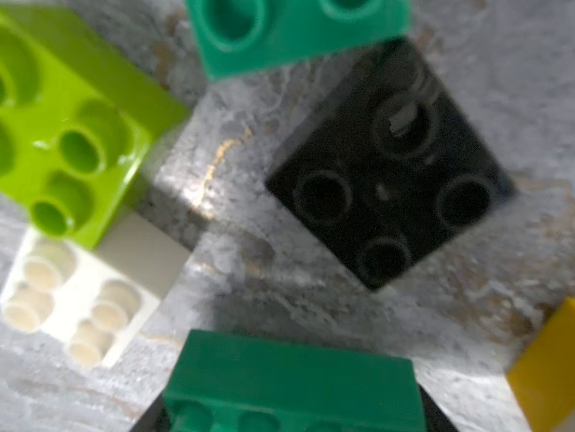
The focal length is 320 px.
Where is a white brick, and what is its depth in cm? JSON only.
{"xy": [85, 297], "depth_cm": 7.8}
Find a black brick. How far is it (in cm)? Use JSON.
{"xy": [391, 167], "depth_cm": 5.5}
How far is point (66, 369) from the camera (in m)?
0.12
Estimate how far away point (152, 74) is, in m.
0.07
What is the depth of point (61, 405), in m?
0.13
